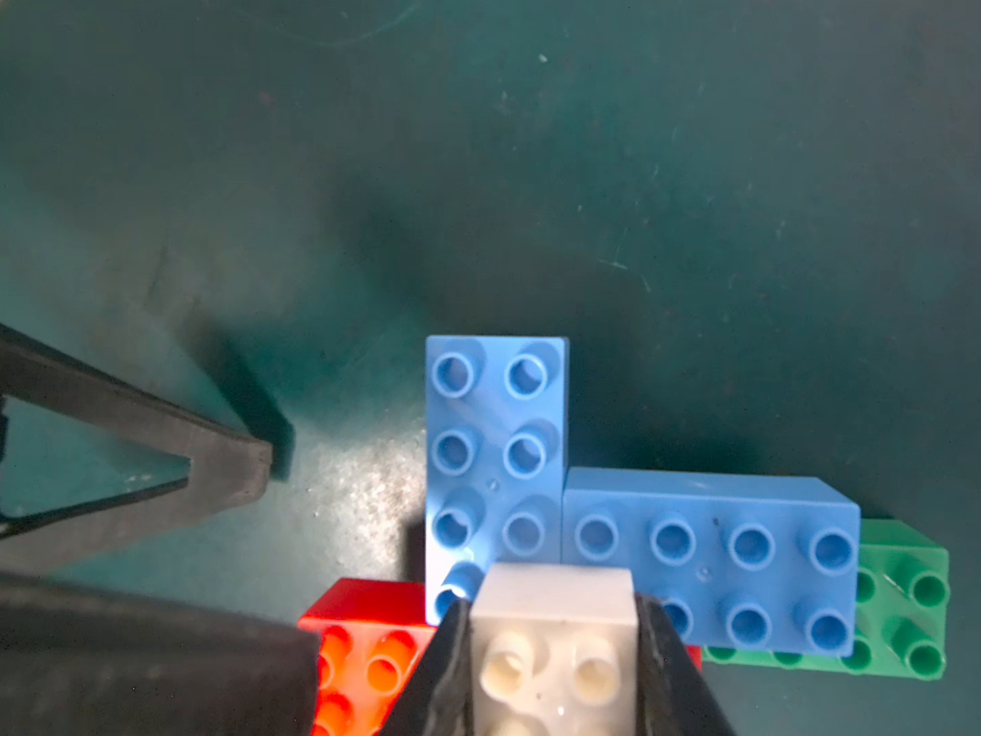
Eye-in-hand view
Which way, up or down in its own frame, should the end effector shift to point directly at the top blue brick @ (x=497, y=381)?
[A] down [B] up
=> [B] up
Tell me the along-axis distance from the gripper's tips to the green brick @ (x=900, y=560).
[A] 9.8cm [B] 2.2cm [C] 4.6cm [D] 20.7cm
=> [B] 2.2cm
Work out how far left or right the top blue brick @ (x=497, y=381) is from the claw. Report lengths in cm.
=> Left: 1.3cm
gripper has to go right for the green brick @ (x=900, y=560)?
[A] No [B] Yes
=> [B] Yes
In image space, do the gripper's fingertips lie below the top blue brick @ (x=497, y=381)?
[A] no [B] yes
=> [B] yes
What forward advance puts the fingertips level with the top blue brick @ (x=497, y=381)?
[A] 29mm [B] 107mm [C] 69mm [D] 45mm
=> [A] 29mm
